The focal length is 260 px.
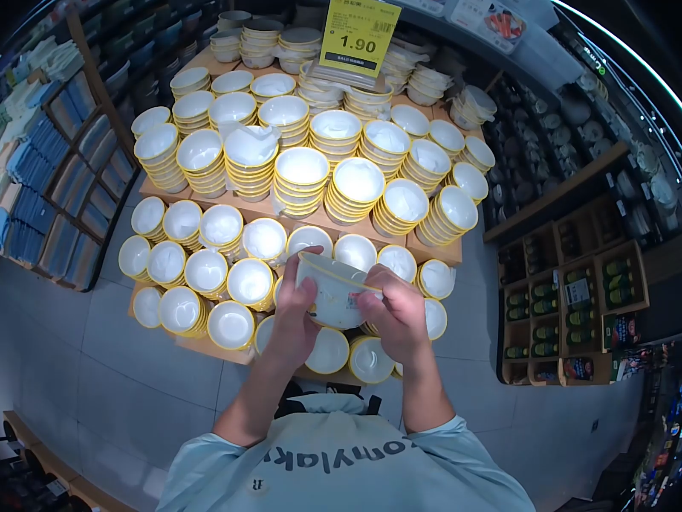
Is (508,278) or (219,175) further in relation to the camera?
(508,278)

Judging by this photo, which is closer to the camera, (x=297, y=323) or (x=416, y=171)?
(x=297, y=323)

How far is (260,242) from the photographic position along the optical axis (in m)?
0.70

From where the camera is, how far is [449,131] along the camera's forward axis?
25.90 inches

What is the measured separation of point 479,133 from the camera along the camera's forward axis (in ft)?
2.35

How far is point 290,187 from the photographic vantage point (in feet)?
1.73

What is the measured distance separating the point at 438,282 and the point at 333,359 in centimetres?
38.9

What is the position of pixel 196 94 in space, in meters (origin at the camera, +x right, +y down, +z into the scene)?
(-0.388, -0.450, 0.532)

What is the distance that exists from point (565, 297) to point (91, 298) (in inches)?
135.97

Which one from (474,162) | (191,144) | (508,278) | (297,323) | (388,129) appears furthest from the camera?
(508,278)

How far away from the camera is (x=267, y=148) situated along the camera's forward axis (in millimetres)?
518

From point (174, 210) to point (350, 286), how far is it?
59.9 cm

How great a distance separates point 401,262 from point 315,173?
355 mm

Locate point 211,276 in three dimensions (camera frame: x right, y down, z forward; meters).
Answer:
(-0.344, 0.050, 0.630)

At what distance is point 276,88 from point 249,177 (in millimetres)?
313

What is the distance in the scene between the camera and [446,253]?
2.436ft

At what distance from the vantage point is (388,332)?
0.26 m

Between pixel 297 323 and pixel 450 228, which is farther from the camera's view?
pixel 450 228

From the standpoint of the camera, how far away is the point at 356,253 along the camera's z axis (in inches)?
28.14

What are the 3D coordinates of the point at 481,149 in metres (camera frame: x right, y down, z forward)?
(0.420, -0.324, 0.656)

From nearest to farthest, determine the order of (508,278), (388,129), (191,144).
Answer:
(191,144), (388,129), (508,278)

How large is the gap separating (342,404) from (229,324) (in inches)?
13.31

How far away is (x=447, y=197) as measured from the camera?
62.8 cm
